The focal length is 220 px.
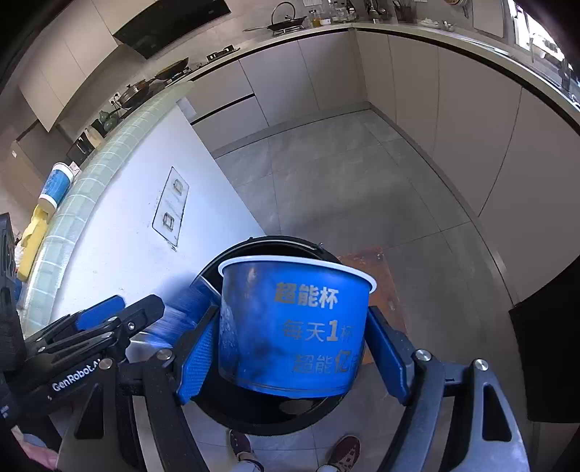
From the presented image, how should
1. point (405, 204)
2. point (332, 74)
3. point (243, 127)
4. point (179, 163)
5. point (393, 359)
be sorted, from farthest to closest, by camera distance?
point (243, 127), point (332, 74), point (405, 204), point (179, 163), point (393, 359)

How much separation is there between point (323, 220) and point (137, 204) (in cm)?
87.9

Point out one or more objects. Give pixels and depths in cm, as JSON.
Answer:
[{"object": "blue paper cup", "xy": [294, 323], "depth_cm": 7.9}]

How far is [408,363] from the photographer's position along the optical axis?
0.217 ft

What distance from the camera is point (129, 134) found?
0.878 feet

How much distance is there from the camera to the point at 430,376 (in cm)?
5.7

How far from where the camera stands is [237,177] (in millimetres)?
1502

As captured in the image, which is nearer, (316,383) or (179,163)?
(316,383)

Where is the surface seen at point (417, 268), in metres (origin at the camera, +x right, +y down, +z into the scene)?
(0.526, 0.076, 0.815)

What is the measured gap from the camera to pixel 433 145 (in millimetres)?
887

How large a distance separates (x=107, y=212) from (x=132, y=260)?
0.281 ft

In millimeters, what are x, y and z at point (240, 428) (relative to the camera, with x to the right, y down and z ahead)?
(-52, 183, 171)

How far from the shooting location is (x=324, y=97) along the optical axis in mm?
1403

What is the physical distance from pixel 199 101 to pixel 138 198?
143.1 cm

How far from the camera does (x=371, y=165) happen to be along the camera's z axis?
3.849ft

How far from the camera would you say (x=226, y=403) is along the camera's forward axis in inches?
8.26

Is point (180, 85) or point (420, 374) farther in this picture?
point (180, 85)

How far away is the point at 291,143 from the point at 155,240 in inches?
56.20
